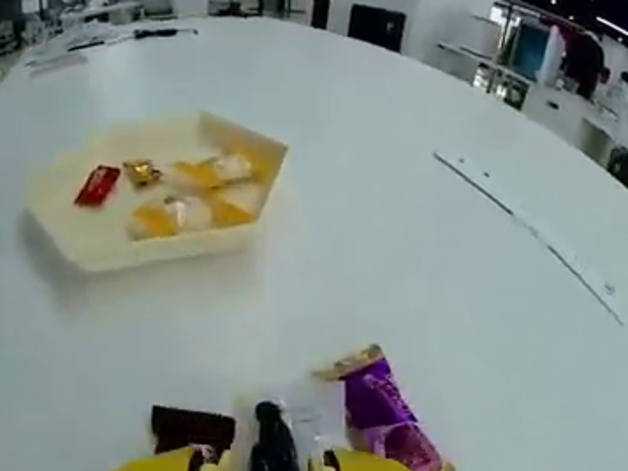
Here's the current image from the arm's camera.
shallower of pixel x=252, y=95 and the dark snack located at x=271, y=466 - The dark snack located at x=271, y=466.
